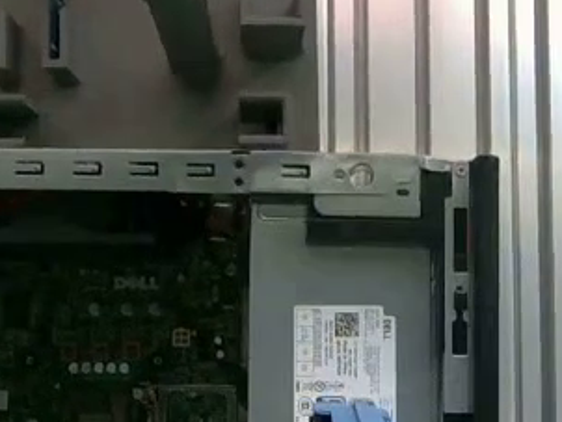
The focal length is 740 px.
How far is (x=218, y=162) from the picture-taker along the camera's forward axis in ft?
0.981

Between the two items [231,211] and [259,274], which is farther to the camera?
[231,211]

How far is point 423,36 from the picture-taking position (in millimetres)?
492

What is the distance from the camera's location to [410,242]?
309mm

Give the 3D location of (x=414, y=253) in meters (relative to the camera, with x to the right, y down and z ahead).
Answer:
(0.056, 0.018, 0.309)

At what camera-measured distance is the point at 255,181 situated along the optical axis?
29.9 centimetres

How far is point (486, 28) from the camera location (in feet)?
1.620

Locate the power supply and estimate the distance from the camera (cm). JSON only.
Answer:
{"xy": [335, 376], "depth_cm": 30.1}

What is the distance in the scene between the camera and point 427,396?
300mm

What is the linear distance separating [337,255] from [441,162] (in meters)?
0.057

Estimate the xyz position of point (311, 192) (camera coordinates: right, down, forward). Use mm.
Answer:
(13, -7, 299)

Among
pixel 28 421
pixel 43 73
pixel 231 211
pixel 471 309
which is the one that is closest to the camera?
pixel 471 309

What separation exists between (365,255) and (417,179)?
0.038 meters

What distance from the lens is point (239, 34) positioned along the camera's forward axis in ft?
1.569

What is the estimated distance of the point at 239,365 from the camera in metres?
0.435

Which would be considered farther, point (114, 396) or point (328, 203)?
point (114, 396)

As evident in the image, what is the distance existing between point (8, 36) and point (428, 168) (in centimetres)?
28.4

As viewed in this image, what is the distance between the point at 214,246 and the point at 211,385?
0.084 m
